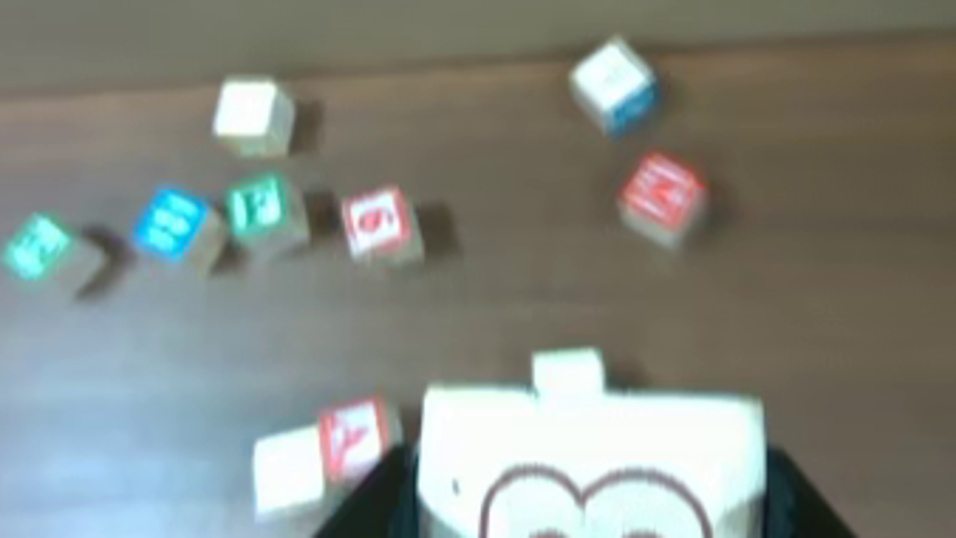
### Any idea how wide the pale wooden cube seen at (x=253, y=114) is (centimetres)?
My estimate is 4.2 centimetres.

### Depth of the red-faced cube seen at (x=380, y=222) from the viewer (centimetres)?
45.2 centimetres, roughly.

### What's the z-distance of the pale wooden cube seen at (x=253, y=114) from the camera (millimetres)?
Somewhere near 486 millimetres.

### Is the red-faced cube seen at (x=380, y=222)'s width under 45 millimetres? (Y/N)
Y.

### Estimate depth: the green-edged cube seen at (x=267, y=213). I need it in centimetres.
Looks like 46.0 centimetres.

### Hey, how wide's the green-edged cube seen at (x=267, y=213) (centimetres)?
3.4 centimetres, roughly.

